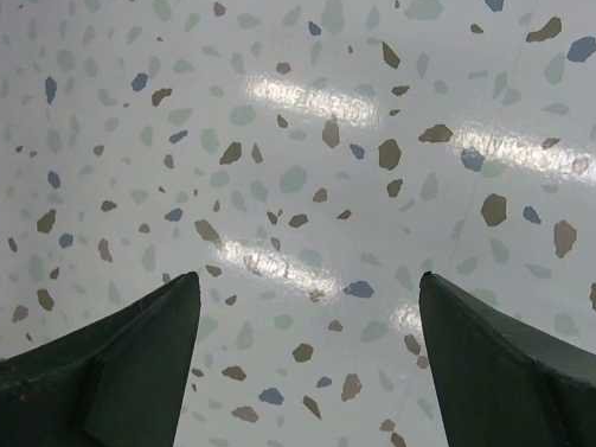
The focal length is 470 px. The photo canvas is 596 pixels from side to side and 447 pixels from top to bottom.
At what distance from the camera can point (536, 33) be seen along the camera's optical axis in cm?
25.8

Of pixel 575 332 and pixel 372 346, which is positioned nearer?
pixel 575 332

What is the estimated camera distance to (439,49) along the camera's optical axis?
277 millimetres

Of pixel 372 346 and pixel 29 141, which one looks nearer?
pixel 372 346

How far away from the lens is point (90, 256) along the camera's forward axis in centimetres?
38.2

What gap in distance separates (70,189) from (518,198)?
33.6cm

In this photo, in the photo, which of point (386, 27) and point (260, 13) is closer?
point (386, 27)

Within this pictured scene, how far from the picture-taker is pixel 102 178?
37.2 centimetres

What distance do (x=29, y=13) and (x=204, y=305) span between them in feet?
0.93

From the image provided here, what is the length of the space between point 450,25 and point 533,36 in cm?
4.7

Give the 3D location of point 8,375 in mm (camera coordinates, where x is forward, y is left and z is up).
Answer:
(68, 42, -22)

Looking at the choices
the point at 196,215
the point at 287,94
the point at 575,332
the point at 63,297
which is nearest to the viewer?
the point at 575,332

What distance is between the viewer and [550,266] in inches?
10.31

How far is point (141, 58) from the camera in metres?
0.35

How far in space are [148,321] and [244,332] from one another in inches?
9.41

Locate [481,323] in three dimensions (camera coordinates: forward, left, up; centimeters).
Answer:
(9.9, -4.0, -2.2)

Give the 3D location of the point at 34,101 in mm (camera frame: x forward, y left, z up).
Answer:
(393, 219, 102)

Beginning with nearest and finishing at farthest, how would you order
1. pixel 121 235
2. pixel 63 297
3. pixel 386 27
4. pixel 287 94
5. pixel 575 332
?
pixel 575 332 → pixel 386 27 → pixel 287 94 → pixel 121 235 → pixel 63 297

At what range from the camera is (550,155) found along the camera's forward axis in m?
0.26

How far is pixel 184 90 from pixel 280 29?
0.273 ft

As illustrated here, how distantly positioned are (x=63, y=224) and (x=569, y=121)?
0.38 meters

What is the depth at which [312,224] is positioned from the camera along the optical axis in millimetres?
312

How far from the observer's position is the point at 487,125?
10.62 inches
